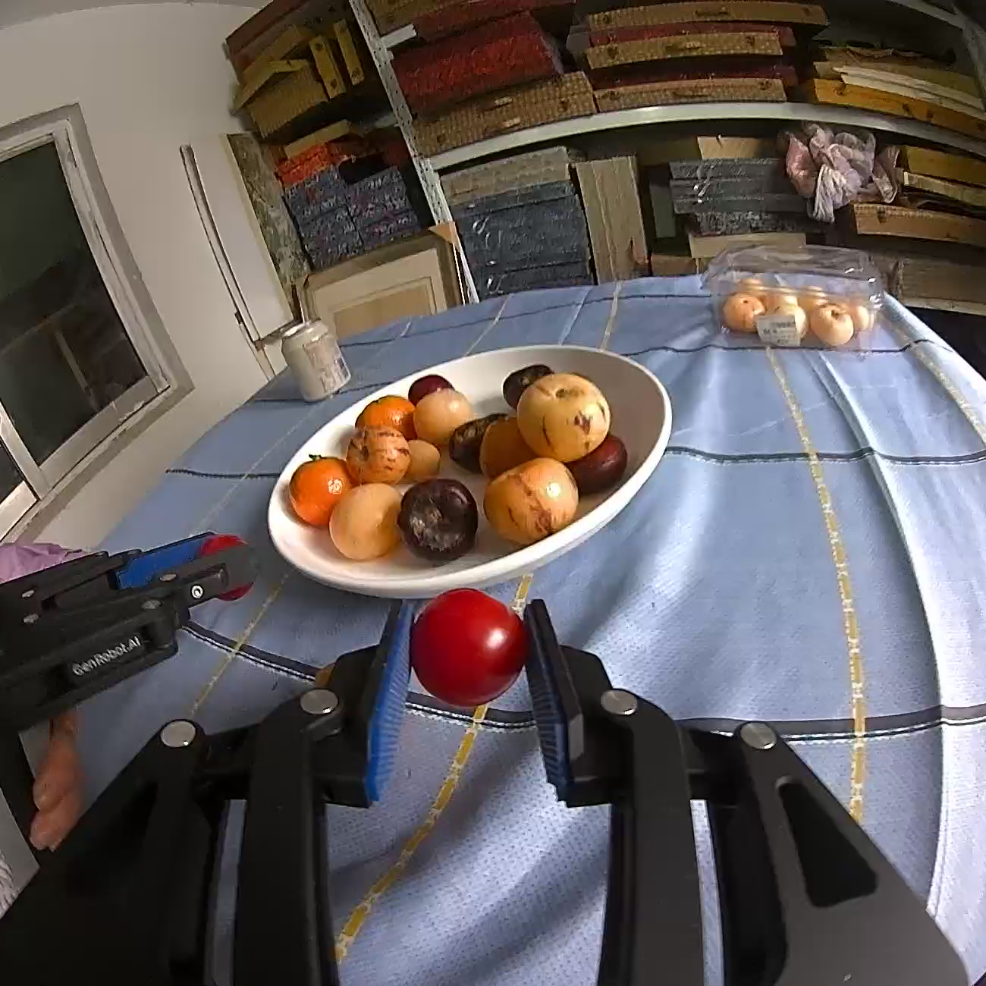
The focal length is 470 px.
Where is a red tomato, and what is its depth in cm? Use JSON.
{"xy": [466, 642], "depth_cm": 10.9}
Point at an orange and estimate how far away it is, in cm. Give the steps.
Location: (319, 484)
Edges: (298, 516), (338, 459)
Size in the image = sqrt((338 - 298)**2 + (516 - 459)**2) = 70 px
True size ~ 4.3 cm
Distance = focal length * true size / size in the image = 470 * 4.3 / 70 = 28.9 cm
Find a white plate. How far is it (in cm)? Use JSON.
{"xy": [635, 395], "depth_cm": 27.9}
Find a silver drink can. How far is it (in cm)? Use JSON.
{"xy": [315, 361], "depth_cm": 50.4}
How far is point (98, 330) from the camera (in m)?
1.059
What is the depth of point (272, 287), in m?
1.488
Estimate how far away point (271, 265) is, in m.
1.458
